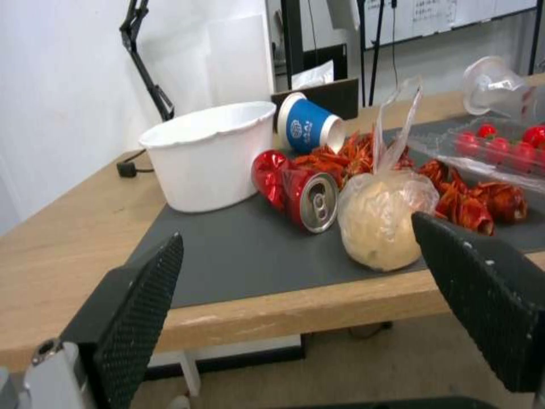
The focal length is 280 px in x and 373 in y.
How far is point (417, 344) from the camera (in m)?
1.16
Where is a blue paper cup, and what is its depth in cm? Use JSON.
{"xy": [307, 126], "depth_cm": 51.3}
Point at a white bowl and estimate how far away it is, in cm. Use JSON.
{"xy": [203, 152], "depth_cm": 37.2}
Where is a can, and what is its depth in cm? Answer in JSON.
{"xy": [304, 193], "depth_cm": 30.4}
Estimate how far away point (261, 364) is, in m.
1.19
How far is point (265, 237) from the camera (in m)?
0.33
